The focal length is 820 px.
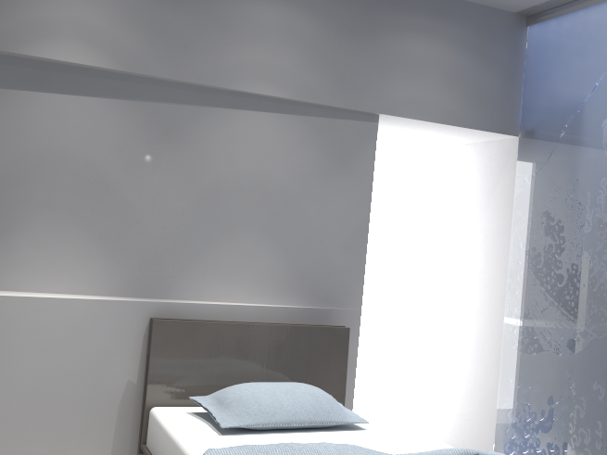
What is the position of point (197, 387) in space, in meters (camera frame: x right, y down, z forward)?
(-0.51, 0.77, 4.03)

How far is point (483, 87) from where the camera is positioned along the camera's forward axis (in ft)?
15.9

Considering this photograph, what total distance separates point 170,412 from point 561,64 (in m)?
2.83

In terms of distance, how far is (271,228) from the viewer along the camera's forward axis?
4395mm

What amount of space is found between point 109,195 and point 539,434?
2633 mm

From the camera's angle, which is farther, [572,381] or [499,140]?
[499,140]

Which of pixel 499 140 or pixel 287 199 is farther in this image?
pixel 499 140

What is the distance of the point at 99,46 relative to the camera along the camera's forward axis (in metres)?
3.97

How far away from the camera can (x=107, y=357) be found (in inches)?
156

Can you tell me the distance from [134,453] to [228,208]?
128cm

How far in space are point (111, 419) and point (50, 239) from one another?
0.90 meters

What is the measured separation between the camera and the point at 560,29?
4.62m

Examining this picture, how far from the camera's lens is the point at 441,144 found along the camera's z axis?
18.6ft

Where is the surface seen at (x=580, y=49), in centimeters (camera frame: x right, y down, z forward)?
(153, -98, 444)

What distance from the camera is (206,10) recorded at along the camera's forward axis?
4.17 meters

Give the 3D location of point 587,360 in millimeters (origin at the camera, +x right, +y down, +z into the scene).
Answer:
(1465, 685, 4199)

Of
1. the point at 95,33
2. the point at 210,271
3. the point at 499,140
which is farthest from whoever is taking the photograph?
the point at 499,140

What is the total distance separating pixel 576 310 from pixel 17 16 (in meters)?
3.14

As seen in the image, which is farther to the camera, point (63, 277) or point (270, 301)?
point (270, 301)

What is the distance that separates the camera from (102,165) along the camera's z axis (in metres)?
4.08

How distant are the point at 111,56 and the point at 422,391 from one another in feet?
10.5

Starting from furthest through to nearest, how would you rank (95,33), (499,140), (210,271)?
1. (499,140)
2. (210,271)
3. (95,33)

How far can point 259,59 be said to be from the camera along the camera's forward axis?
4284 mm
